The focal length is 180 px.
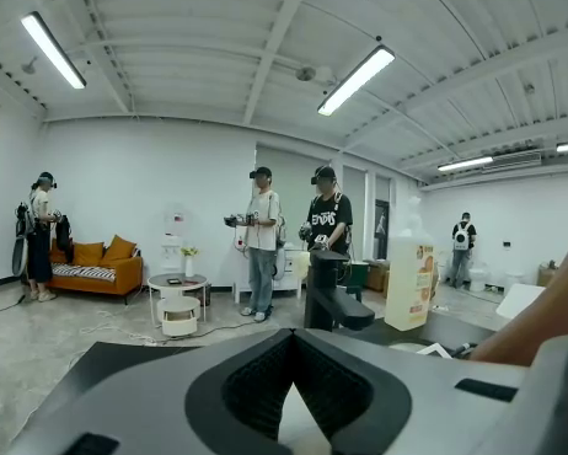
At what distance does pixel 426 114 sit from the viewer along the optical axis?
6.589 feet

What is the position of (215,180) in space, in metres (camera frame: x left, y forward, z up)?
(1.003, 2.644, 0.700)

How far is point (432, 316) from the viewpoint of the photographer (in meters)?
0.359

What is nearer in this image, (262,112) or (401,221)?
(262,112)

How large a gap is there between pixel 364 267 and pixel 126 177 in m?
3.957

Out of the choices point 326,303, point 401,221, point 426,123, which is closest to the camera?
point 326,303

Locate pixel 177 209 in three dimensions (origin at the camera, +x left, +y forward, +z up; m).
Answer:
(1.504, 2.464, 0.263)

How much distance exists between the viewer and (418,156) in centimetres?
318.5

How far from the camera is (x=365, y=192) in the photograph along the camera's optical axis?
12.100 ft

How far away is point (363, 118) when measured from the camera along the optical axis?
2456 mm

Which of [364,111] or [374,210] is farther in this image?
[374,210]

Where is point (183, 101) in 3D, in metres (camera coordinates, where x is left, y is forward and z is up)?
(1.413, 2.202, 1.777)

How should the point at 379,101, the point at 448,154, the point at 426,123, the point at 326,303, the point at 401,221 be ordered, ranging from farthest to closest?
the point at 401,221, the point at 448,154, the point at 426,123, the point at 379,101, the point at 326,303

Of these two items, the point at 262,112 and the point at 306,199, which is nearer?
the point at 262,112

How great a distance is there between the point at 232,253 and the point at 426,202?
4938 millimetres

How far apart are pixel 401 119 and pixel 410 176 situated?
2.546 metres

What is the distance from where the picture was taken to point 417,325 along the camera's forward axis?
314 millimetres

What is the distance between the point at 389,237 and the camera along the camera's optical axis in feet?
13.120

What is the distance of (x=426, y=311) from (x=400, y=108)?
2.691 m

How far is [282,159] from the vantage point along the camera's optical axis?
10.075ft

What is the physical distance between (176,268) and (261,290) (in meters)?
1.233

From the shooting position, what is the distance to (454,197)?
11.505ft

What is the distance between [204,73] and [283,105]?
3.583 ft
